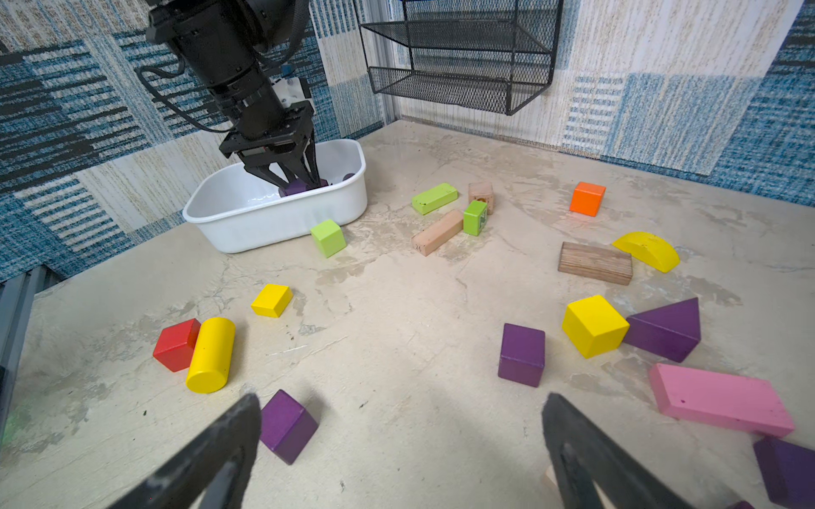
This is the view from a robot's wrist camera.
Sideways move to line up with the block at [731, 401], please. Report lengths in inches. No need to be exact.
Roughly 8 inches to the right.
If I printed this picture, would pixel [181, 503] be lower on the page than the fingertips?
Yes.
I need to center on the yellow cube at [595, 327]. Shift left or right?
From what I can see, right.
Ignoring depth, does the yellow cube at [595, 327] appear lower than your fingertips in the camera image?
No.
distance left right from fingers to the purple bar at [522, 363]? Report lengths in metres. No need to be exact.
Approximately 0.08 metres to the right.
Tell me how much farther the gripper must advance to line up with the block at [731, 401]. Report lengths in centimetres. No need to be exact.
About 6 centimetres.
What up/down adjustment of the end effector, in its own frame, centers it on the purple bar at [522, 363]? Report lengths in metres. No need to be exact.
It's 0.07 metres down in the gripper's frame.
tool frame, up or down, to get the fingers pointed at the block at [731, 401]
Move the gripper down.
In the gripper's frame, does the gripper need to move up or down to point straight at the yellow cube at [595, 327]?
Shift down.
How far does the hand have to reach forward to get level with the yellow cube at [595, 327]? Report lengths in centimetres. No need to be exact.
Still 11 centimetres.
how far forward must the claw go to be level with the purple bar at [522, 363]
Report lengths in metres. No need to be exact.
0.09 metres more.
